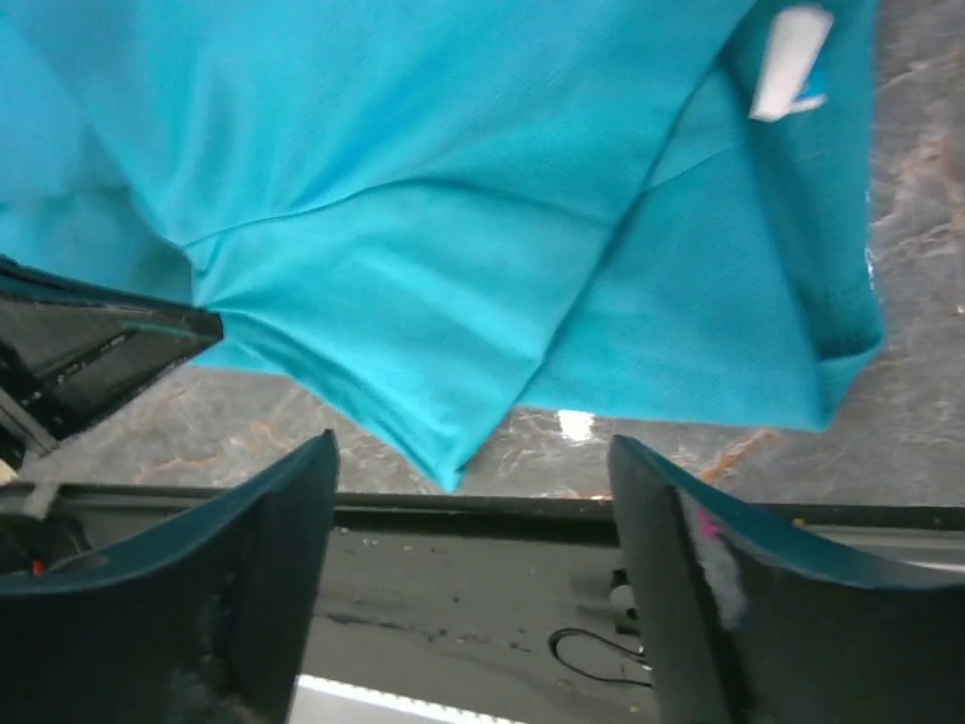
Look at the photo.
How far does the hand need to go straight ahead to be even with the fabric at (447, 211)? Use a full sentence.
The along-axis distance from the fingertips to the fabric at (447, 211) works out to 90 mm.
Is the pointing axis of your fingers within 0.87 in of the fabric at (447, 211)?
Yes.
